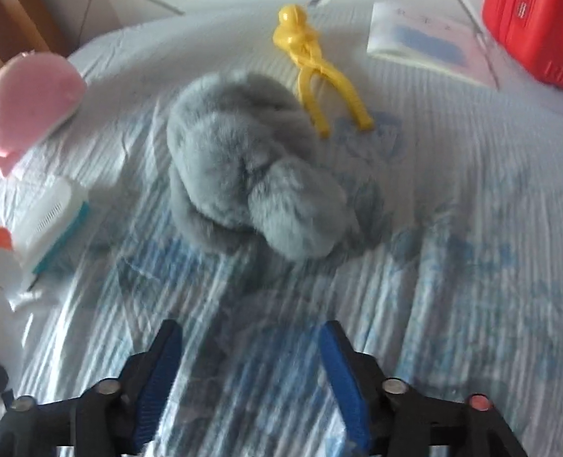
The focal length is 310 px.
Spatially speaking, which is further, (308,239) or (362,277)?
(362,277)

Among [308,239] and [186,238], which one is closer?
[308,239]

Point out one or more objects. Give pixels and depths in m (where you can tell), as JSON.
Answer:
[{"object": "grey furry plush", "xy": [248, 166], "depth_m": 0.162}, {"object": "red case", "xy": [561, 18]}, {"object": "leaflet", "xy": [422, 37], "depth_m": 0.310}, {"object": "striped bed sheet", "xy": [481, 305], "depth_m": 0.171}]

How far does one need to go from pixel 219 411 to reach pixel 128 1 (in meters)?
0.72

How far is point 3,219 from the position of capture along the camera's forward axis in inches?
9.90

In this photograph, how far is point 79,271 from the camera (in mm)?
208

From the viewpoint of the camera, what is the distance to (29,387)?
0.16 m

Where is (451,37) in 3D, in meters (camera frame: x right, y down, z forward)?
(0.246, -0.270, 0.319)

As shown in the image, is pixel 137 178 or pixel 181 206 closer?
pixel 181 206

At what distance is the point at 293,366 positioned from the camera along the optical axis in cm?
16.7

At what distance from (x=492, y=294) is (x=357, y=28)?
0.36m

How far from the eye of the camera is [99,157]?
0.27 m

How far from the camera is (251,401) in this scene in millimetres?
159

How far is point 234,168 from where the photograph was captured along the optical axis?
0.531 ft

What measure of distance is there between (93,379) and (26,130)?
292 mm

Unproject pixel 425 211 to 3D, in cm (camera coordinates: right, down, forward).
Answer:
(10.6, -1.3, 20.6)

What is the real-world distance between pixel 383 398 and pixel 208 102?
178 mm

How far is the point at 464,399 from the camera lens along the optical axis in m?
0.14
